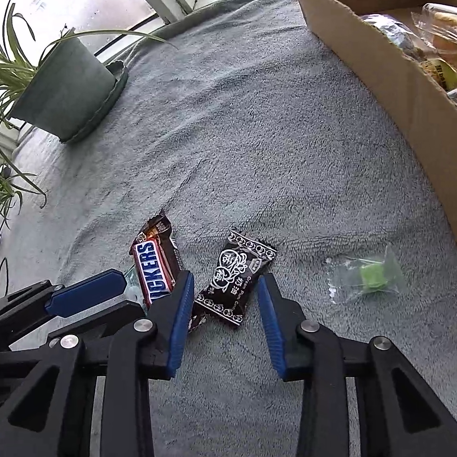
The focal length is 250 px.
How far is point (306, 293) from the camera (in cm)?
11.6
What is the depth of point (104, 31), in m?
0.188
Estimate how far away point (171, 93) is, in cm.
21.9
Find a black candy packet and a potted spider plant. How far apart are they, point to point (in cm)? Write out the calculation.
Black candy packet: at (244, 257), depth ≈ 13.0 cm
Potted spider plant: at (62, 92), depth ≈ 22.0 cm
Gap across the image ≈ 26.3 cm
Depth gap = 22.0 − 13.0 = 9.0 cm
Straight-line distance = √(gap across the image² + depth gap²) = √(26.3² + 9.0²) = 27.8 cm
